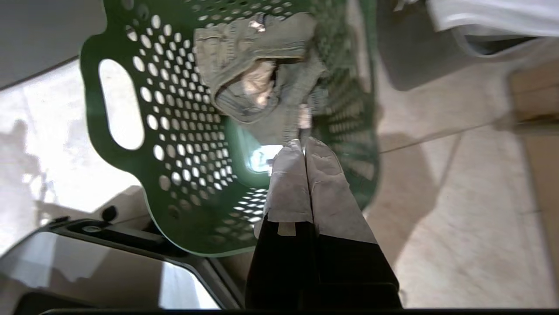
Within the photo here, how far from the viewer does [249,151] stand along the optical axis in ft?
1.805

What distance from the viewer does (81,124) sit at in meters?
0.609

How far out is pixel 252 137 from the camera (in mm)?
547

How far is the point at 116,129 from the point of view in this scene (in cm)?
60.7
